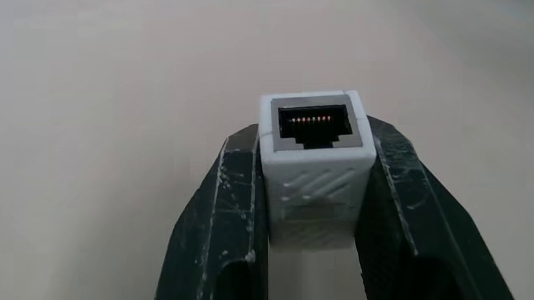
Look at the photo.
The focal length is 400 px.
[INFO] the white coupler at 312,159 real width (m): 0.02
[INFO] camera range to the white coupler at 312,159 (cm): 7
